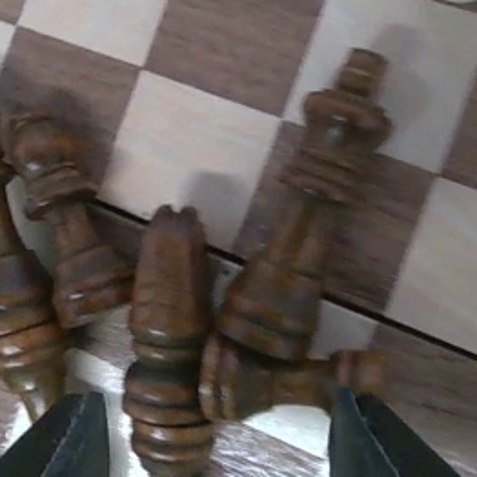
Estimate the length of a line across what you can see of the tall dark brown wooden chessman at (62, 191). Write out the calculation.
Real span ≈ 4.1 cm
Edge pixels: (37, 113), (101, 312)
Apparent span = √((101 - 37)² + (312 - 113)²) = 209 px
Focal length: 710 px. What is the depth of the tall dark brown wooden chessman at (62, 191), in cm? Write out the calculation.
Depth = focal length · real span / apparent span = 710 · 4.1 / 209 = 13.9 cm
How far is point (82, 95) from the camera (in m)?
0.148
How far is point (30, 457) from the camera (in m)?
0.073
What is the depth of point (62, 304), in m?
0.130
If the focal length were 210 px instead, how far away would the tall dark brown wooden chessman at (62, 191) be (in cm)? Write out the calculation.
Depth = focal length · real span / apparent span = 210 · 4.1 / 209 = 4.1 cm
